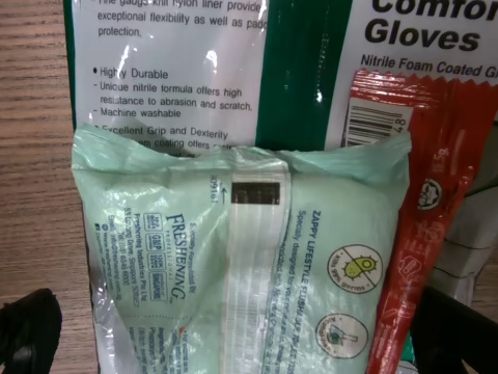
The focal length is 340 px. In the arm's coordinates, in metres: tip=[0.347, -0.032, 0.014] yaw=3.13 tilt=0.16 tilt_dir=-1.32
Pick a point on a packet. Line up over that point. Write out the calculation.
Packet: at (224, 299)
Where the gripper would land: (231, 307)
Gap right in the picture ~ -0.001 m
Gap up in the picture ~ 0.008 m
Picture right, in the arm's axes = (cos(yaw), sin(yaw)) = (cos(3.13), sin(3.13)) = (-1.000, 0.012)
Picture up, in the arm's axes = (-sin(yaw), cos(yaw)) = (-0.012, -1.000)
Move = gap right * picture right + gap up * picture up = -0.001 * (-1.000, 0.012) + 0.008 * (-0.012, -1.000) = (0.001, -0.008) m
New position = tip + move = (0.347, -0.032) + (0.001, -0.008) = (0.348, -0.040) m
Length of the move = sqrt(0.001**2 + (-0.008)**2) = 0.008 m
Lined up to begin with (within 0.02 m)? 0.008 < 0.02, so yes
